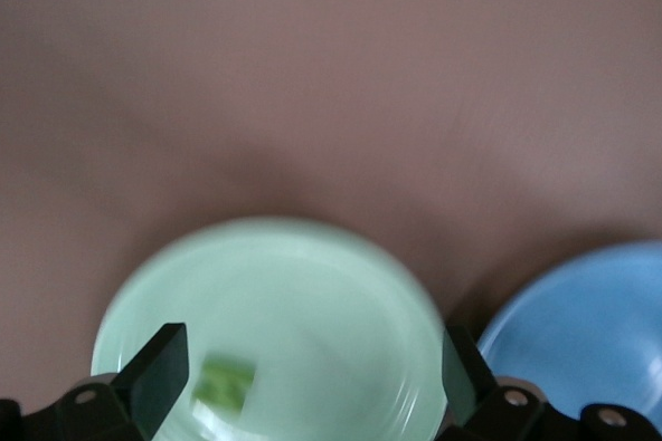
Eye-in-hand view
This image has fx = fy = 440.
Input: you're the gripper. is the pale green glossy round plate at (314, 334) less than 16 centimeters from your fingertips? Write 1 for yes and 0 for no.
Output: 1
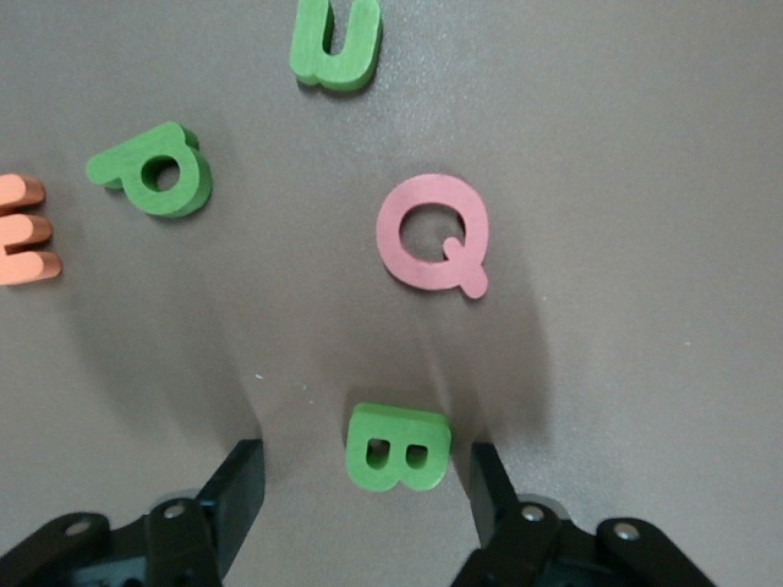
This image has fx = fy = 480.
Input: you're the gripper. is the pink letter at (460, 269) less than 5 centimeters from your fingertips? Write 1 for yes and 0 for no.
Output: 0
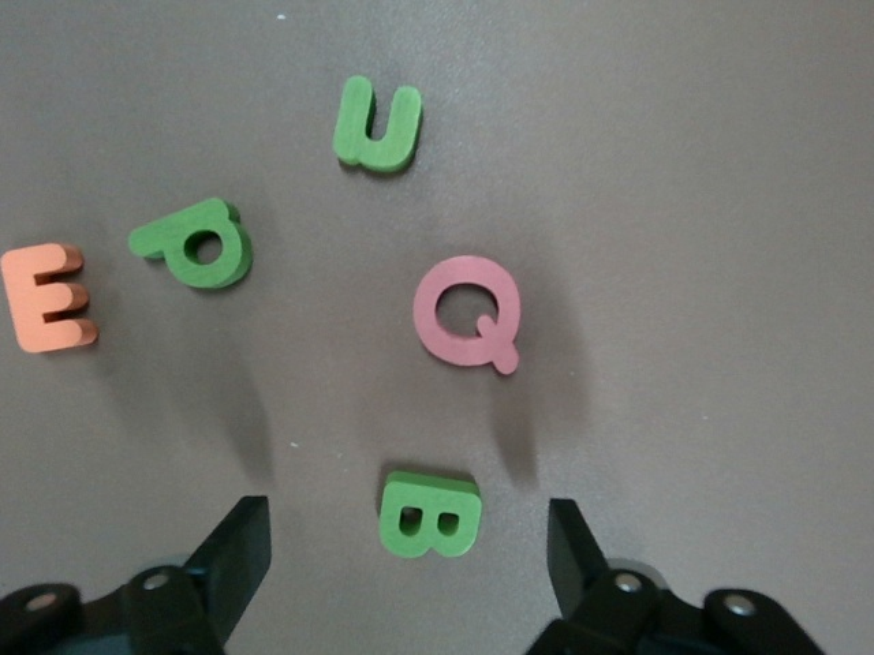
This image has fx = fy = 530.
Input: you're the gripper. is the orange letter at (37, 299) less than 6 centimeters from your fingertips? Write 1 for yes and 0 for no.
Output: 0
